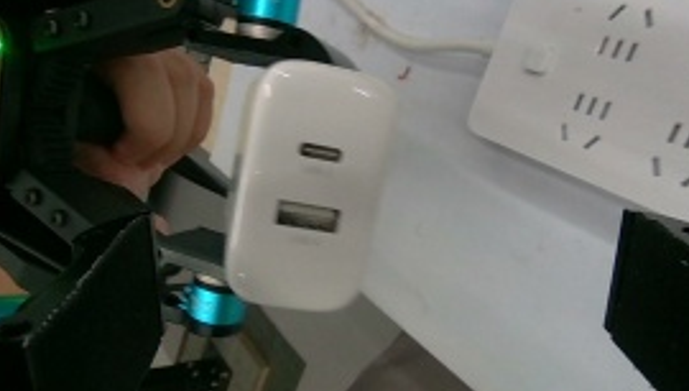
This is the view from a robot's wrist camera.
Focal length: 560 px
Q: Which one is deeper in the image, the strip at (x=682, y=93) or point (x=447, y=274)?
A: Point (x=447, y=274).
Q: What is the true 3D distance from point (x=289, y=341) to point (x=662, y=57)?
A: 1392 mm.
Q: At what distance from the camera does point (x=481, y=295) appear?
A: 312 mm.
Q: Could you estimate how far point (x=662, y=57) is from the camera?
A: 224 mm.
